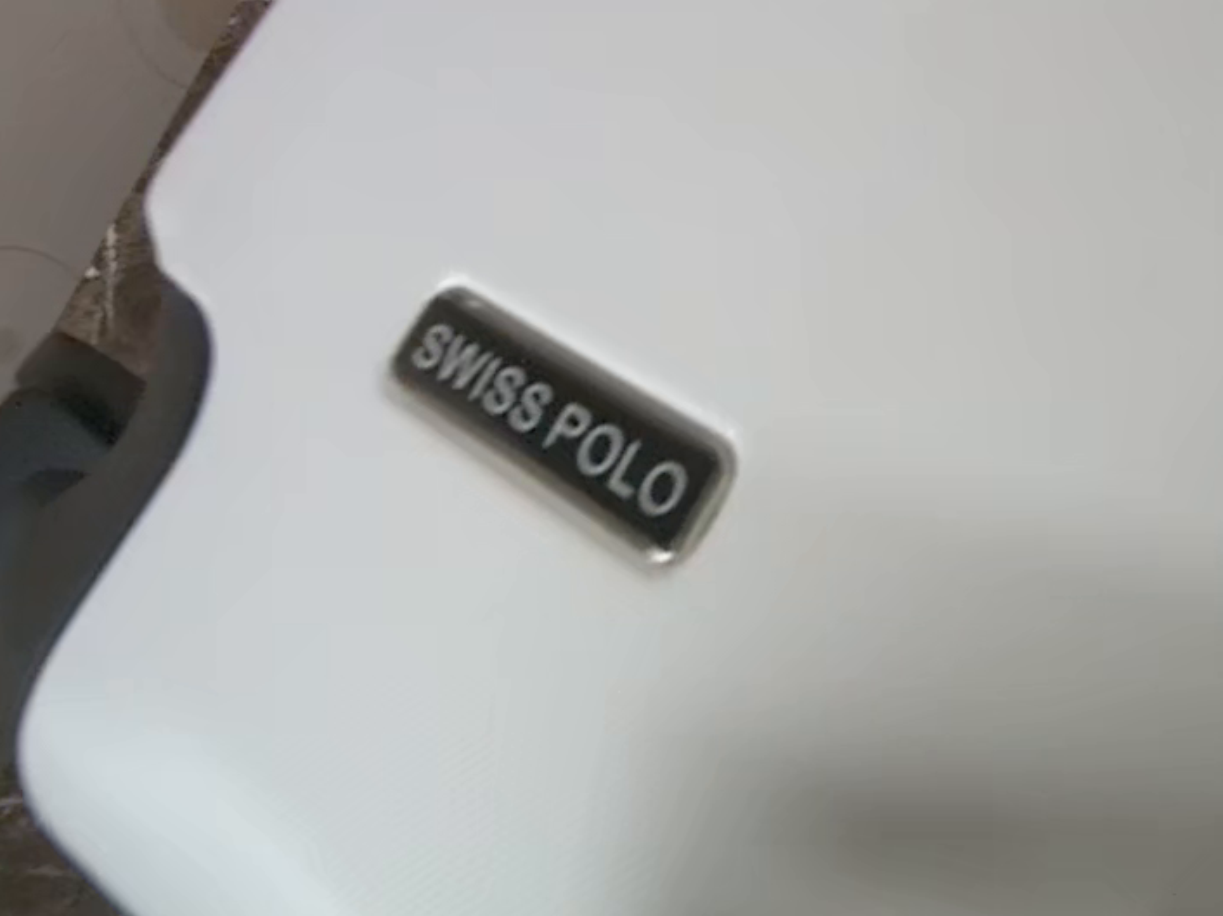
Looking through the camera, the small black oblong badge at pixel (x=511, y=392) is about 156 millimetres away.
